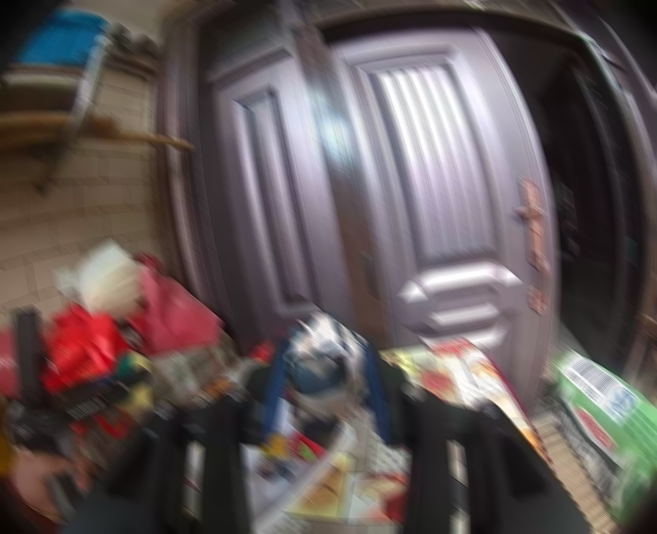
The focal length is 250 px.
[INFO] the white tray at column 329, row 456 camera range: 383 millimetres
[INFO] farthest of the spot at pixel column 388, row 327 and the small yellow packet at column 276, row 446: The spot at pixel column 388, row 327
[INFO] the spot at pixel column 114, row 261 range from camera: 600 millimetres
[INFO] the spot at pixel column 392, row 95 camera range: 795 millimetres
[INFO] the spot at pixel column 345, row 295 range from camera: 1017 millimetres
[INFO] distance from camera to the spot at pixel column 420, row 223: 896 millimetres
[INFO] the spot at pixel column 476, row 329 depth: 913 millimetres
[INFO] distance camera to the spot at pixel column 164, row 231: 953 millimetres
